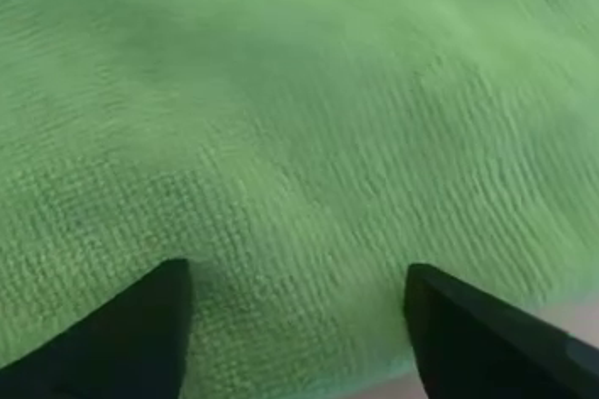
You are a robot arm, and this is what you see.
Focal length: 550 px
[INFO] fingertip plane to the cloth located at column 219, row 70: 2.7 centimetres
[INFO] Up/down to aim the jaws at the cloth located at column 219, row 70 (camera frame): Up
